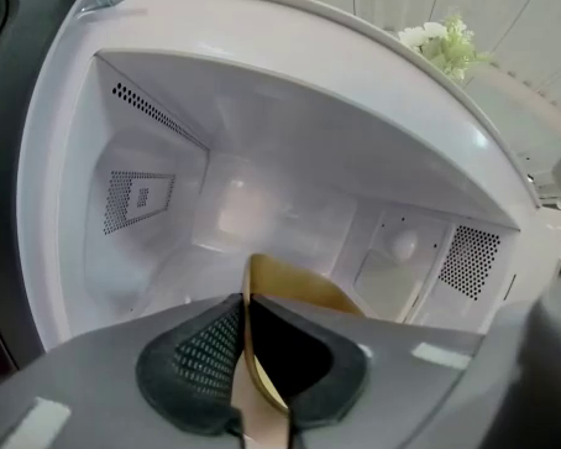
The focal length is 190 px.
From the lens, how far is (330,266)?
1.209ft

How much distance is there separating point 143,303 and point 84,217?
0.383 ft

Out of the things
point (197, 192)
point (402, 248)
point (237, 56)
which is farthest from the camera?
point (197, 192)

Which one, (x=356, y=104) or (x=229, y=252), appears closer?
(x=356, y=104)

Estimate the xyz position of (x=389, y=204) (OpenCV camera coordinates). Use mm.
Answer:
(159, -26, 257)

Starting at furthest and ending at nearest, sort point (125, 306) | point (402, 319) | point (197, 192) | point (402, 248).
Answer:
point (197, 192), point (402, 248), point (402, 319), point (125, 306)

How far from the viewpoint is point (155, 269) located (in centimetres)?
18.7

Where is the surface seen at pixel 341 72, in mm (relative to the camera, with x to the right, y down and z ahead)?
(21, -48, 48)

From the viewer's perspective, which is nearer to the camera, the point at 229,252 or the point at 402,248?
the point at 402,248

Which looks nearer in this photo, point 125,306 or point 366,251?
point 125,306

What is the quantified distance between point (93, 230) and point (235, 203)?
245mm

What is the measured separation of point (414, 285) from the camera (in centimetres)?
18.4

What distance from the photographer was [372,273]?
25.4cm

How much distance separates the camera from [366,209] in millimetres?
312

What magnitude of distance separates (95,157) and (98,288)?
91 millimetres

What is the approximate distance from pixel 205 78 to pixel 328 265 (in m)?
0.363

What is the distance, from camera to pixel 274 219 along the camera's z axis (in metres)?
0.338

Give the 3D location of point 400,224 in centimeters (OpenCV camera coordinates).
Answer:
(15.6, 0.2, 22.8)

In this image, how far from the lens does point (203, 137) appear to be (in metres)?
0.201

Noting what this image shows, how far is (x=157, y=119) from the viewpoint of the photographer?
0.100 metres

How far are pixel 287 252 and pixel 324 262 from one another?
3.03 inches

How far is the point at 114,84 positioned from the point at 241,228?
29.5 cm

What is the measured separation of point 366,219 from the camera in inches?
11.97
